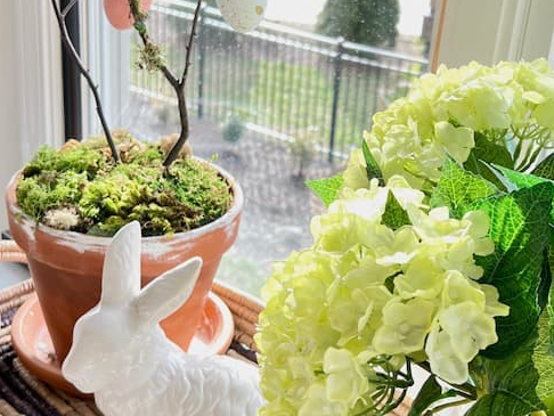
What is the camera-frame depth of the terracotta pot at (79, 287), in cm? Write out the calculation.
Edge pixels: (5, 205), (243, 205)
Physical size parallel to the image plane ≈ 24.4 cm
Size in pixels = 243 - 5 = 238 px
Focal length ≈ 900 px
Depth = focal length × physical size / size in pixels = 900 × 24.4 / 238 = 92.3 cm
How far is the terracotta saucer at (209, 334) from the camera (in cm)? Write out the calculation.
Edge pixels: (10, 341), (231, 343)
Physical size parallel to the image plane ≈ 25.2 cm
Size in pixels = √((231 - 10)² + (343 - 341)²) = 221 px
Depth = focal length × physical size / size in pixels = 900 × 25.2 / 221 = 102.6 cm
